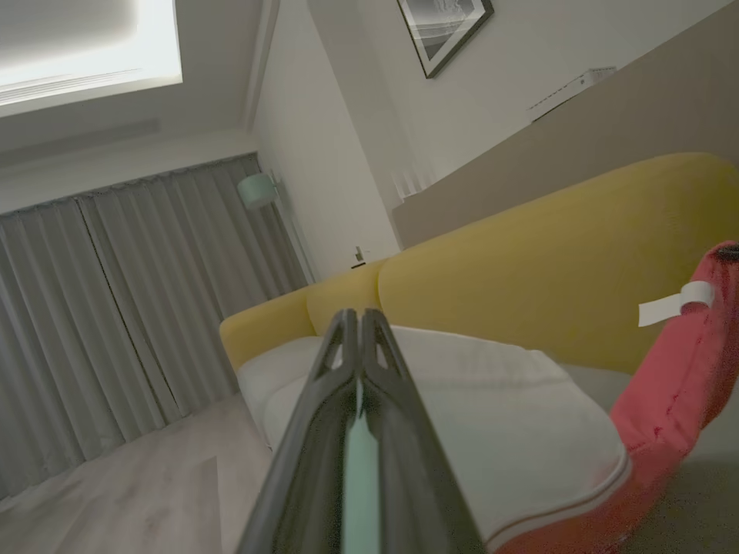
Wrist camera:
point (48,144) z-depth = 8.7 ft.
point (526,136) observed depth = 3.6 ft.
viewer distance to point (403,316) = 4.7 ft.
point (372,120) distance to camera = 6.3 ft.
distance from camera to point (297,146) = 8.6 ft.
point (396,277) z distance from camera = 4.6 ft.
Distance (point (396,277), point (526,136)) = 2.0 ft.
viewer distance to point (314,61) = 6.5 ft.
